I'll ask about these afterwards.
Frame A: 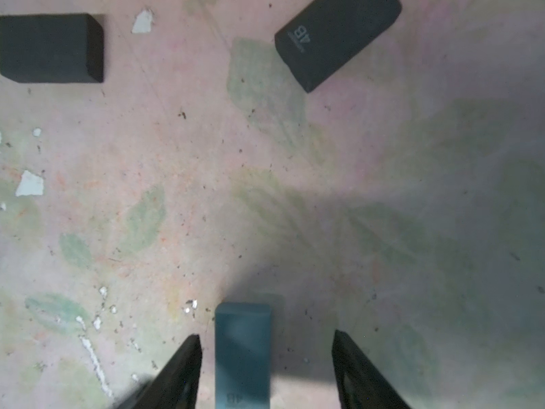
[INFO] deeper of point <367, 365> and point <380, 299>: point <380, 299>
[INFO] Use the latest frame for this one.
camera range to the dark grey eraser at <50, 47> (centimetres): 10.0
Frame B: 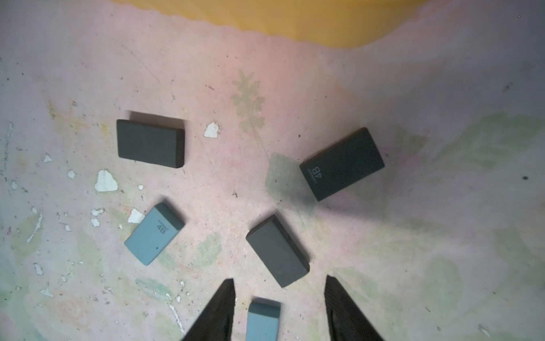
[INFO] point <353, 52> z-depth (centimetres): 11.1
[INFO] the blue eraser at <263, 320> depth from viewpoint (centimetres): 14.7
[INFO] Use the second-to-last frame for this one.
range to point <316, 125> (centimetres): 10.5
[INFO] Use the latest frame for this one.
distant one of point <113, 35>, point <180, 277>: point <180, 277>
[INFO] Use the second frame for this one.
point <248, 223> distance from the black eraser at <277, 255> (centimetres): 3.0
